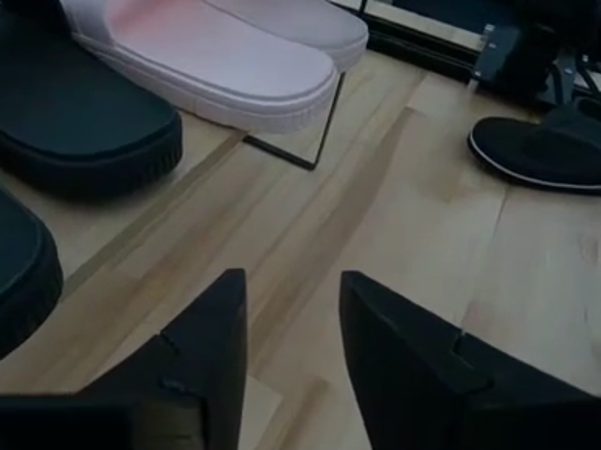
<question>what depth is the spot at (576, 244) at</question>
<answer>~19.9 inches.</answer>
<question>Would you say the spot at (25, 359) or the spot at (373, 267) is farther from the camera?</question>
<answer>The spot at (373, 267).</answer>
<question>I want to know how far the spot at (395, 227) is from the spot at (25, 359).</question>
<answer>~12.7 inches.</answer>
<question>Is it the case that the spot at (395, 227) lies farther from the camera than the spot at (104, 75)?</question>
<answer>Yes.</answer>
